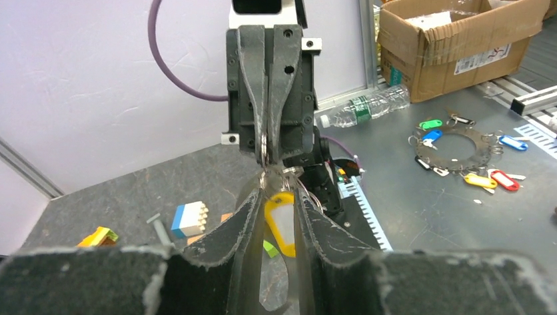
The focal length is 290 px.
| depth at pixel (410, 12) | 71.5 centimetres |
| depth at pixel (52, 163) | 83.3 centimetres |
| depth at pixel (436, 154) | 57.5 centimetres |
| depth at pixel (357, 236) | 49.4 centimetres |
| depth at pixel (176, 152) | 87.9 centimetres |
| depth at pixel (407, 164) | 58.3 centimetres |
